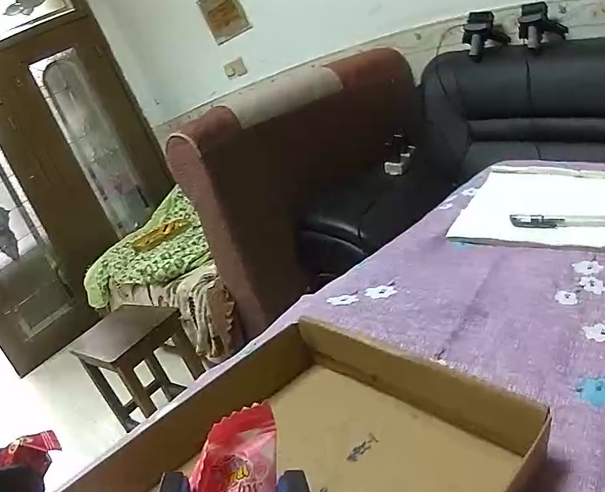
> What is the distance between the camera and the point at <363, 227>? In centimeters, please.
130.4
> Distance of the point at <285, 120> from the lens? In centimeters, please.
140.6
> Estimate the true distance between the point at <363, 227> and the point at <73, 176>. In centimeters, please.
235.7
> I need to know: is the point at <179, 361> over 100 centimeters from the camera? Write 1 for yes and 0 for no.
1
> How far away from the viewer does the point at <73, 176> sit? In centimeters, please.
293.4
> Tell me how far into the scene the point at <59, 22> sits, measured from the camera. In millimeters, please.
2814
